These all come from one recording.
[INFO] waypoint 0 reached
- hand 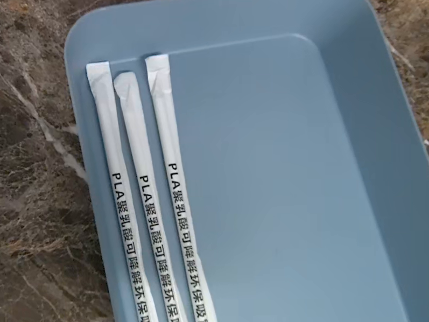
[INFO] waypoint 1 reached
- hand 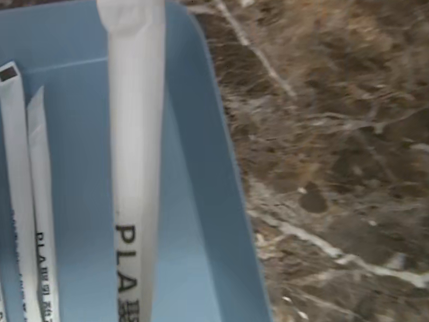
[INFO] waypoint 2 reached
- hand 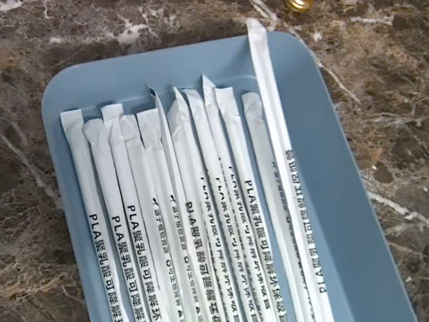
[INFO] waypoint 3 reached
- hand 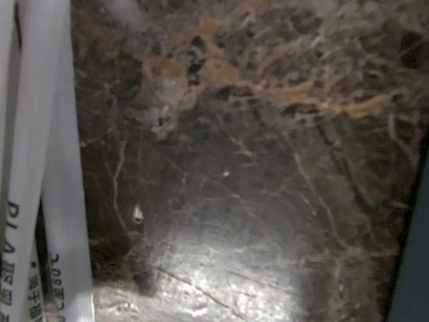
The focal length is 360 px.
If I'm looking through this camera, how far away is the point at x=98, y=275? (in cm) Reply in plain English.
Depth: 10.4 cm.
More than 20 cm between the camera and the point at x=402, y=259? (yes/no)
No.
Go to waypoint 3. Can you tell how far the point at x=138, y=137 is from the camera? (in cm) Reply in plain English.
It's 9.8 cm away.
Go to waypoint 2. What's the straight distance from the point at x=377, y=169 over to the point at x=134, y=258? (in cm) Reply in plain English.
Roughly 20.7 cm in a straight line.
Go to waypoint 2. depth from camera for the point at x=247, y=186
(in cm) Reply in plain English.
It's 26.0 cm away.
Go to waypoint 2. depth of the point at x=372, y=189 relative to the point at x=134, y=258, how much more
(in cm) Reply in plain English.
Roughly 9.6 cm.
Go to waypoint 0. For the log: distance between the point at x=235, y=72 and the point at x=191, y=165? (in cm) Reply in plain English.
Around 6.9 cm.
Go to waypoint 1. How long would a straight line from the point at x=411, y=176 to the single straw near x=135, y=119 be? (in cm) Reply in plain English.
Straight line: 22.0 cm.
